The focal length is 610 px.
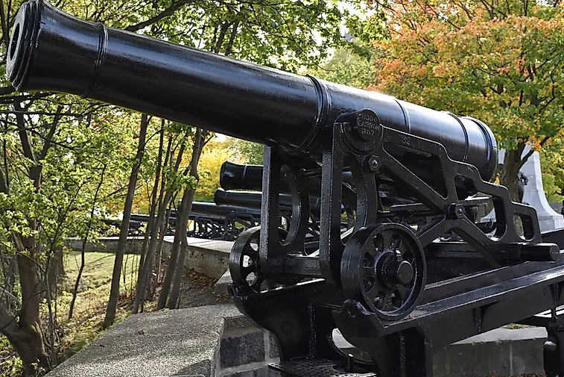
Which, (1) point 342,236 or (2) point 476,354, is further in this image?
(2) point 476,354

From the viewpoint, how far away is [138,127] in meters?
8.21

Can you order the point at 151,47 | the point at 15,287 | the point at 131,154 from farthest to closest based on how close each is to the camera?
the point at 15,287 → the point at 131,154 → the point at 151,47

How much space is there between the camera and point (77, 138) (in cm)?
617

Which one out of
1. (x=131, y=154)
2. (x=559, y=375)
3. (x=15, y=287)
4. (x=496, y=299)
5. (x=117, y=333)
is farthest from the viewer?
(x=15, y=287)

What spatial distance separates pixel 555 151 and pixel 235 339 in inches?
693

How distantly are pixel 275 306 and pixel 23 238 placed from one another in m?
4.10

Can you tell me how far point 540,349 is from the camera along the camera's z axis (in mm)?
5637

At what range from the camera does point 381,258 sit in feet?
8.10

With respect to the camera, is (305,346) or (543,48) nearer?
(305,346)

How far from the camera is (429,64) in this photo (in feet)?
36.1

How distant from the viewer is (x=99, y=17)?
19.8 ft

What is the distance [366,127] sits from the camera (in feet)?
8.38

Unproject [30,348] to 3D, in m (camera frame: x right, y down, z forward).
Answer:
(-2.54, 1.61, 6.16)

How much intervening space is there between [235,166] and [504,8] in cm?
801

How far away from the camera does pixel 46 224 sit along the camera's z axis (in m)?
5.88

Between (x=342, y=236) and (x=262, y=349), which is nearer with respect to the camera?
(x=342, y=236)

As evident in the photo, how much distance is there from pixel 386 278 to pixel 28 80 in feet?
4.97

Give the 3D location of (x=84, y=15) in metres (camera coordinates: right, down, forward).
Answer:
(-2.24, -1.96, 6.87)

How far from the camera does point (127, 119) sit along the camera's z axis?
22.9 ft

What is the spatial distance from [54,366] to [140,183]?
3849 millimetres

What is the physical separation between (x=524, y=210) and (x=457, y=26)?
27.6 feet

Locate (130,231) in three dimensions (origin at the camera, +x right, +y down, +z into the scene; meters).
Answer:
(-2.98, 0.83, 12.00)
